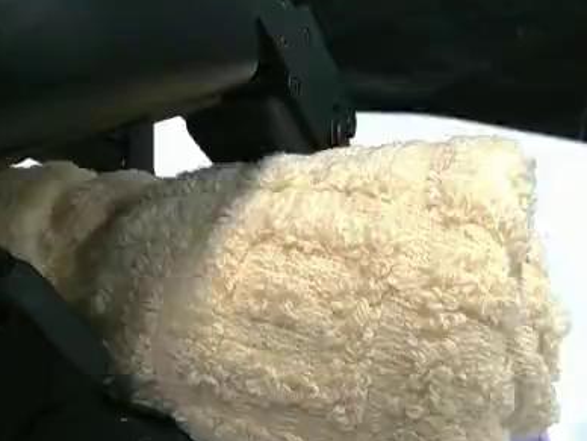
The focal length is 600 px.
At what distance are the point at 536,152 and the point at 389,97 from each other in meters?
0.370

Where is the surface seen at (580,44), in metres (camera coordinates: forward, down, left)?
(0.744, -0.216, -0.351)

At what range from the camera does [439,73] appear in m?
0.795

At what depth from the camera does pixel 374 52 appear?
80.2 centimetres

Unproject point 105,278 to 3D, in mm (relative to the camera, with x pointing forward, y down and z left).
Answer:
(94, 9, 30)

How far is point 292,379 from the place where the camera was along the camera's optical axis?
8.6cm

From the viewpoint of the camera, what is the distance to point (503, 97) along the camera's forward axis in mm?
792

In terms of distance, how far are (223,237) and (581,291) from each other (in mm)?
304

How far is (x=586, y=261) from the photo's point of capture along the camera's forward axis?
364mm

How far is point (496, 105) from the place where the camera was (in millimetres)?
798

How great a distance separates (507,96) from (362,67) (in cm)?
19.3

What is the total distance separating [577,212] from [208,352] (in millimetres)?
382

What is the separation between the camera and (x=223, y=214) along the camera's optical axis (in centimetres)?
9.3

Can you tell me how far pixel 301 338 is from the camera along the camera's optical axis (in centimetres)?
8.6
